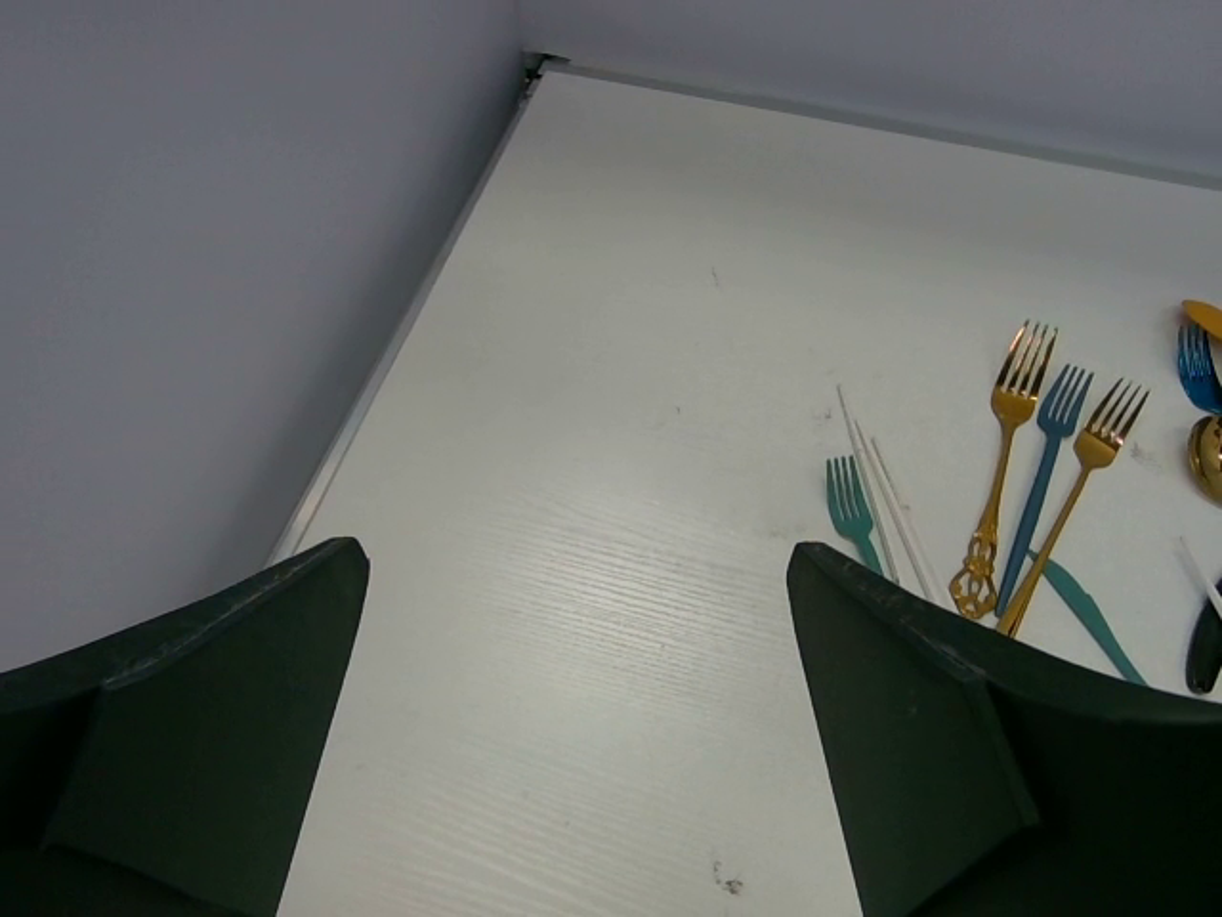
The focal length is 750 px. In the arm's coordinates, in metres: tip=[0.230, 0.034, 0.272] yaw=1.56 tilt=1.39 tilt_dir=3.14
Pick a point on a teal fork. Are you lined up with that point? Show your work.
Teal fork: at (846, 501)
Where the gripper would land if it went straight down: (607, 754)
Error right in the picture ≈ 0.142 m
Error up in the picture ≈ 0.143 m
Picture right, in the arm's axes = (cos(yaw), sin(yaw)) = (cos(1.56), sin(1.56)) = (0.011, 1.000)
Picture up, in the arm's axes = (-sin(yaw), cos(yaw)) = (-1.000, 0.011)
Move = error right * picture right + error up * picture up = 0.142 * (0.011, 1.000) + 0.143 * (-1.000, 0.011) = (-0.141, 0.144) m
Goal = tip + move = (0.230, 0.034) + (-0.141, 0.144) = (0.089, 0.178) m
Distance to move = sqrt((-0.141)^2 + 0.144^2) = 0.202 m
Lined up (within 0.02 m)? 0.202 >= 0.02, so no
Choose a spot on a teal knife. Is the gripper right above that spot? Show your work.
Teal knife: at (1075, 597)
Where the gripper would land if it went straight down: (607, 754)
Error right in the picture ≈ 0.262 m
Error up in the picture ≈ 0.082 m
Picture right, in the arm's axes = (cos(yaw), sin(yaw)) = (cos(1.56), sin(1.56)) = (0.011, 1.000)
Picture up, in the arm's axes = (-sin(yaw), cos(yaw)) = (-1.000, 0.011)
Move = error right * picture right + error up * picture up = 0.262 * (0.011, 1.000) + 0.082 * (-1.000, 0.011) = (-0.079, 0.263) m
Goal = tip + move = (0.230, 0.034) + (-0.079, 0.263) = (0.151, 0.297) m
Distance to move = sqrt((-0.079)^2 + 0.263^2) = 0.275 m
Lined up (within 0.02 m)? 0.275 >= 0.02, so no
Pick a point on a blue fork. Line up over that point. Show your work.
Blue fork: at (1062, 405)
Where the gripper would land if it went straight down: (607, 754)
Error right in the picture ≈ 0.289 m
Error up in the picture ≈ 0.207 m
Picture right, in the arm's axes = (cos(yaw), sin(yaw)) = (cos(1.56), sin(1.56)) = (0.011, 1.000)
Picture up, in the arm's axes = (-sin(yaw), cos(yaw)) = (-1.000, 0.011)
Move = error right * picture right + error up * picture up = 0.289 * (0.011, 1.000) + 0.207 * (-1.000, 0.011) = (-0.204, 0.291) m
Goal = tip + move = (0.230, 0.034) + (-0.204, 0.291) = (0.026, 0.325) m
Distance to move = sqrt((-0.204)^2 + 0.291^2) = 0.355 m
Lined up to begin with (within 0.02 m)? 0.355 >= 0.02, so no
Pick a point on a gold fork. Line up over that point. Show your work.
Gold fork: at (1016, 392)
Where the gripper would land if it went straight down: (607, 754)
Error right in the picture ≈ 0.262 m
Error up in the picture ≈ 0.217 m
Picture right, in the arm's axes = (cos(yaw), sin(yaw)) = (cos(1.56), sin(1.56)) = (0.011, 1.000)
Picture up, in the arm's axes = (-sin(yaw), cos(yaw)) = (-1.000, 0.011)
Move = error right * picture right + error up * picture up = 0.262 * (0.011, 1.000) + 0.217 * (-1.000, 0.011) = (-0.214, 0.264) m
Goal = tip + move = (0.230, 0.034) + (-0.214, 0.264) = (0.016, 0.298) m
Distance to move = sqrt((-0.214)^2 + 0.264^2) = 0.340 m
Lined up to begin with (within 0.02 m)? 0.340 >= 0.02, so no
